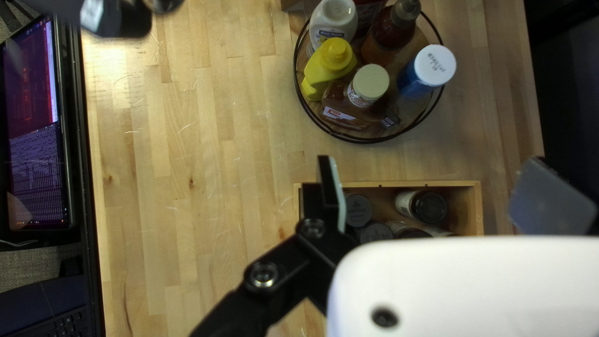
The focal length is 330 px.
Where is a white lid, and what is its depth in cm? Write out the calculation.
Location: (435, 59)
Opposite edges: (418, 77), (452, 52)
Size in pixels = sqrt((452 - 418)^2 + (77 - 52)^2) = 42 px
True size ≈ 4.2 cm
Depth = focal length * true size / size in pixels = 330 * 4.2 / 42 = 33.0 cm
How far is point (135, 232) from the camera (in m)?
0.542
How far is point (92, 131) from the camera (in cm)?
54.8
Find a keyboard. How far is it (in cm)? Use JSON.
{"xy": [71, 322], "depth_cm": 70.7}
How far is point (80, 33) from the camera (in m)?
0.555
